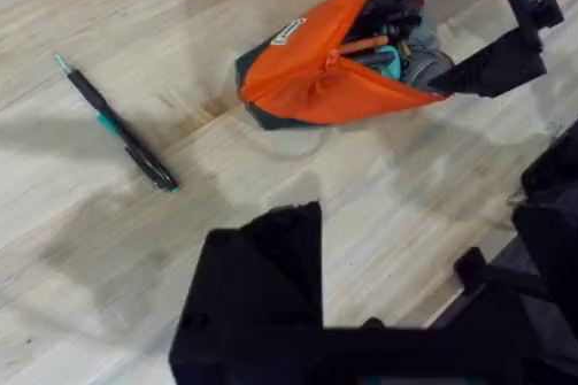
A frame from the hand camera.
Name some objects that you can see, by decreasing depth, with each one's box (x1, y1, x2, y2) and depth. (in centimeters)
- orange marker: [338, 36, 390, 55], 44.1 cm
- black pen: [55, 54, 179, 192], 37.1 cm

